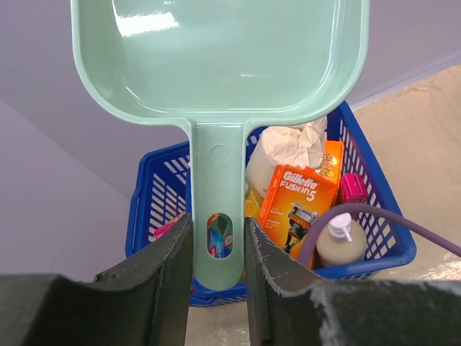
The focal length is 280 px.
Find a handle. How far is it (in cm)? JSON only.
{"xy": [217, 144], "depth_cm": 13.5}
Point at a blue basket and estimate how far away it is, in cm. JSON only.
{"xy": [160, 198], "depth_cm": 54.8}
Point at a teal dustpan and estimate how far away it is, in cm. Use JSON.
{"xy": [218, 70], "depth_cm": 15.3}
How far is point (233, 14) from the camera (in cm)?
14.6
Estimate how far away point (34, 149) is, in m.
0.512
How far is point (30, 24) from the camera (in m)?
0.424
